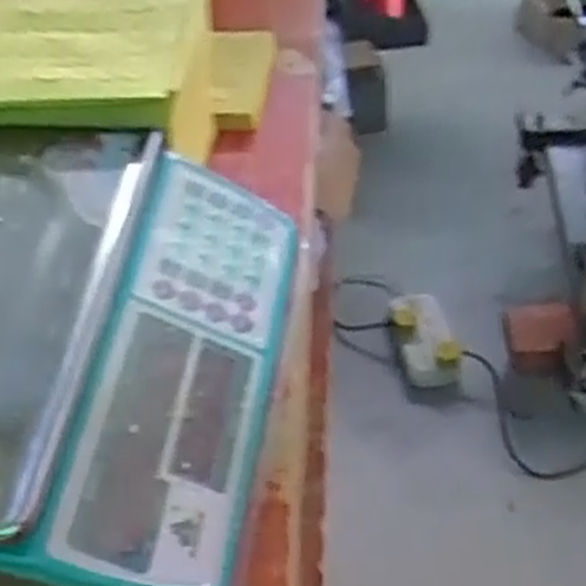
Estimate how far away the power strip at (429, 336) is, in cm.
174.1
